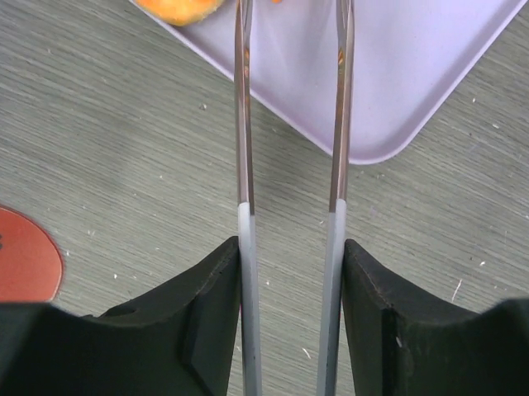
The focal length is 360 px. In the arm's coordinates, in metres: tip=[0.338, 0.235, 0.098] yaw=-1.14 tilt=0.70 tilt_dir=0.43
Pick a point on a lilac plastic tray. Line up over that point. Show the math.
Lilac plastic tray: pixel (424, 39)
Going straight down, the gripper lands at: (292, 207)
Error right in the image ≈ 0.077 m
Error up in the image ≈ 0.100 m
Image right, in the arm's axes = (cos(yaw), sin(yaw)) = (cos(-1.14), sin(-1.14)) = (0.418, -0.909)
Image up, in the arm's axes = (-sin(yaw), cos(yaw)) = (0.909, 0.418)
Move = error right * image right + error up * image up = 0.077 * (0.418, -0.909) + 0.100 * (0.909, 0.418) = (0.123, -0.028) m
Target = tip + move = (0.338, 0.235) + (0.123, -0.028) = (0.461, 0.207) m
Length of the move = sqrt(0.123^2 + (-0.028)^2) = 0.126 m
Lined up before moving (within 0.02 m)? 0.126 >= 0.02, so no
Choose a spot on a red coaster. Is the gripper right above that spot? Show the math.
Red coaster: pixel (6, 255)
Going straight down, the gripper lands at: (292, 207)
Error right in the image ≈ -0.194 m
Error up in the image ≈ -0.033 m
Image right, in the arm's axes = (cos(yaw), sin(yaw)) = (cos(-1.14), sin(-1.14)) = (0.418, -0.909)
Image up, in the arm's axes = (-sin(yaw), cos(yaw)) = (0.909, 0.418)
Move = error right * image right + error up * image up = -0.194 * (0.418, -0.909) + (-0.033) * (0.909, 0.418) = (-0.111, 0.163) m
Target = tip + move = (0.338, 0.235) + (-0.111, 0.163) = (0.227, 0.398) m
Length of the move = sqrt((-0.111)^2 + 0.163^2) = 0.197 m
Lined up (within 0.02 m)? 0.197 >= 0.02, so no
